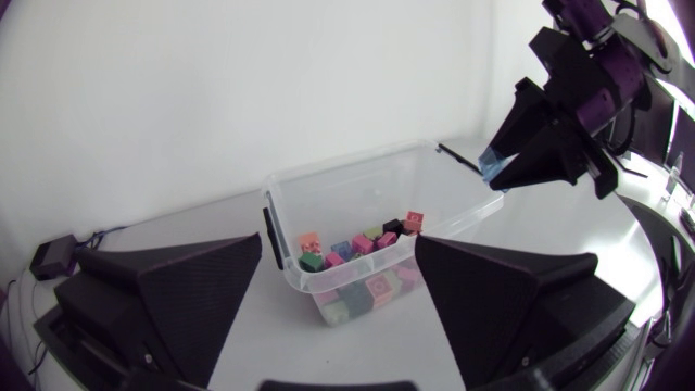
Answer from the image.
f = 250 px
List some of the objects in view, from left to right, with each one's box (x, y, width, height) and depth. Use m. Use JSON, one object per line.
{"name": "clear plastic container", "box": [263, 140, 240, 186], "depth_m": 0.384}
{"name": "green block", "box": [299, 253, 25, 20], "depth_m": 0.347}
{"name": "red block", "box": [299, 232, 22, 23], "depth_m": 0.378}
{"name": "pink block", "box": [313, 290, 26, 16], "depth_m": 0.247}
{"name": "green block", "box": [321, 300, 29, 26], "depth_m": 0.283}
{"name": "pink block", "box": [324, 252, 20, 16], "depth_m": 0.377}
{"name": "blue block", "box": [331, 241, 23, 21], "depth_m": 0.410}
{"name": "pink block", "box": [352, 235, 22, 20], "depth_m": 0.403}
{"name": "green block", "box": [363, 226, 20, 15], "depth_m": 0.424}
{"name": "red block", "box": [365, 274, 28, 34], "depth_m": 0.280}
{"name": "pink block", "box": [377, 231, 20, 18], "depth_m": 0.406}
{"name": "green block", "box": [382, 269, 21, 28], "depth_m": 0.269}
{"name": "black block", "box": [382, 219, 22, 18], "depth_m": 0.431}
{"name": "pink block", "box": [397, 267, 24, 15], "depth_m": 0.283}
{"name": "red block", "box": [403, 211, 21, 21], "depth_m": 0.423}

